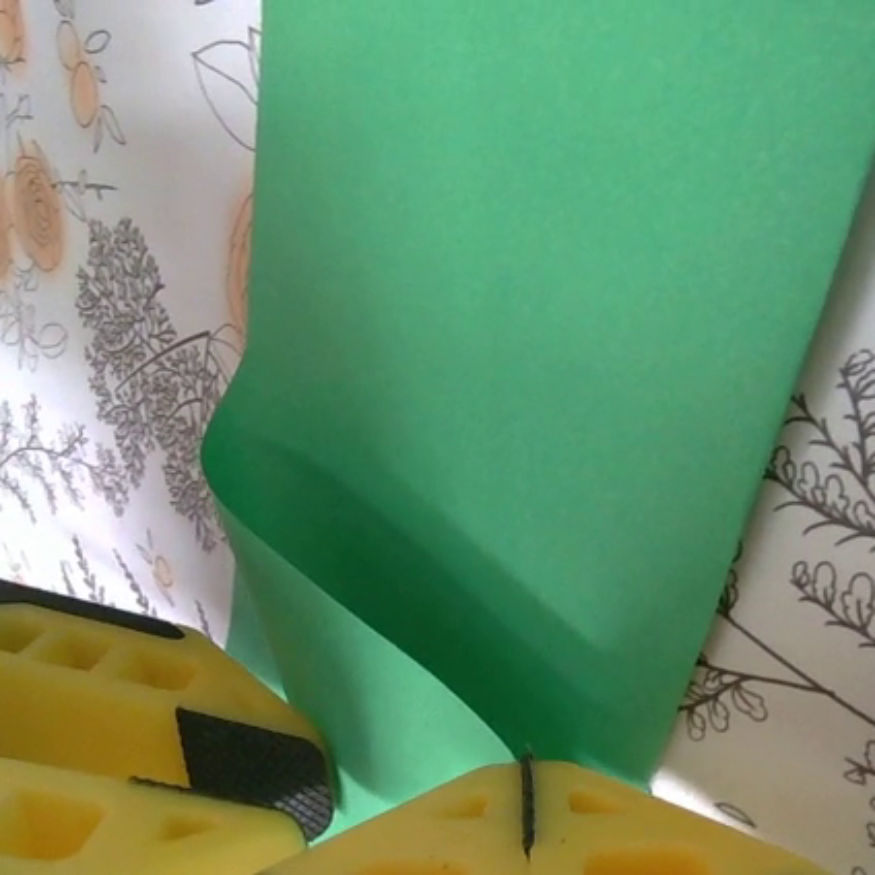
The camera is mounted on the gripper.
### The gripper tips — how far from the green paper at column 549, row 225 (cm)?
6.6 cm

